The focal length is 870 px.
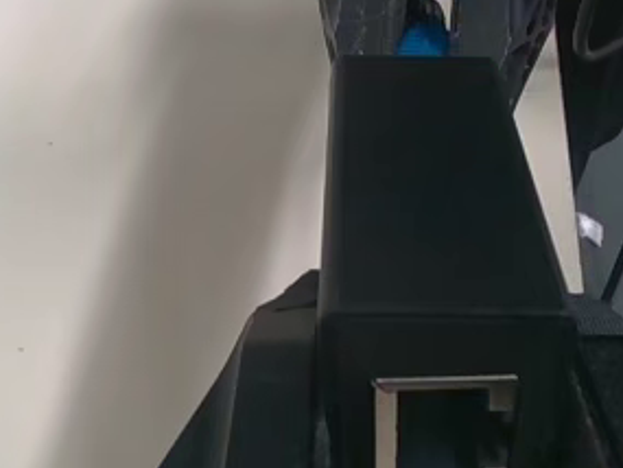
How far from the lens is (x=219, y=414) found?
69mm

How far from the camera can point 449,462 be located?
7.2 cm

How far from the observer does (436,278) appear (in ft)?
0.231

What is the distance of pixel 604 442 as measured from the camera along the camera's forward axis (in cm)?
6.2

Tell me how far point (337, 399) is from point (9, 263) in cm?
14.4

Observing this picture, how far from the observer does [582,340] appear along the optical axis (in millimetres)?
70

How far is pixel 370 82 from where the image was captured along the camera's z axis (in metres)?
0.096

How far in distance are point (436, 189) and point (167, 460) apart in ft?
0.112

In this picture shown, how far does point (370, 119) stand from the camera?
0.297ft

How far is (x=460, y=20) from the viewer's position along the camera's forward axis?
0.391 ft

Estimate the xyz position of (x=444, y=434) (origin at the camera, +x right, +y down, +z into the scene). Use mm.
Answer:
(11, 17, 71)

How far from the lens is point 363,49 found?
119 millimetres

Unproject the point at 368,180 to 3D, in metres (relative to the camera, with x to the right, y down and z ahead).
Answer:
(0.005, -0.005, 0.082)

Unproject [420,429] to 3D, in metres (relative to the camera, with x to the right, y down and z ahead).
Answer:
(0.009, 0.016, 0.071)
